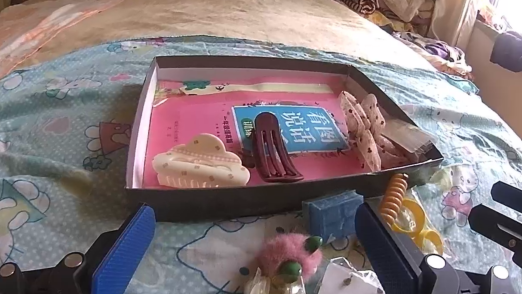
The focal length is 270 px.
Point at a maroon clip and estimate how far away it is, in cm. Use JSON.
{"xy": [273, 150], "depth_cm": 23.7}
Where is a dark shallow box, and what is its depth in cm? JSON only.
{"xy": [254, 202], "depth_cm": 18.4}
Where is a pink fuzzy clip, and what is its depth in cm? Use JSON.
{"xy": [288, 255], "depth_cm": 14.9}
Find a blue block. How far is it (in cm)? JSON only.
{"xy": [333, 215], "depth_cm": 17.4}
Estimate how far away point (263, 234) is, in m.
0.182
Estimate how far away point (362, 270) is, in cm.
16.7
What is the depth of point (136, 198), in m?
0.160
